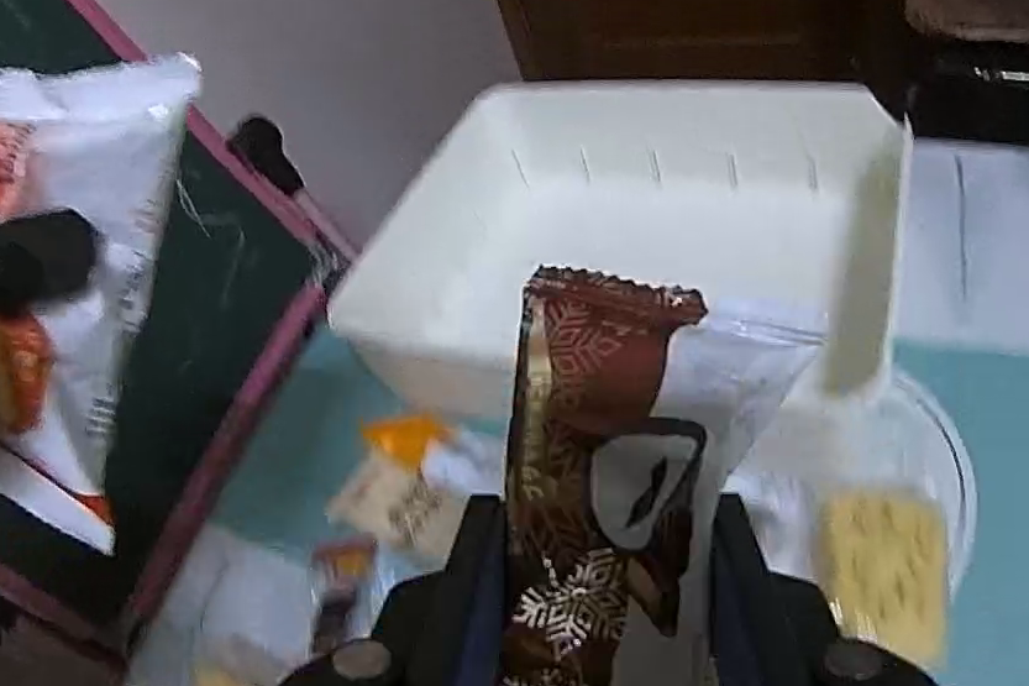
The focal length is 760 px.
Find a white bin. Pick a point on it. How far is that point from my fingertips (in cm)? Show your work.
Where the fingertips would meet: at (608, 526), depth ≈ 12.9 cm
White bin: at (726, 189), depth ≈ 53.7 cm
Ahead = object depth − fingertip depth = 53.7 − 12.9 = 40.8 cm
Right of the fingertips ≈ 8.9 cm
Down from the fingertips ≈ -12.9 cm
Straight-line distance = √(ahead² + right² + down²) = √(40.8² + 8.9² + (-12.9)²) = 43.7 cm
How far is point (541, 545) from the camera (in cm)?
10.6
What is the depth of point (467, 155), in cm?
53.4
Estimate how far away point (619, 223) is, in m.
0.54
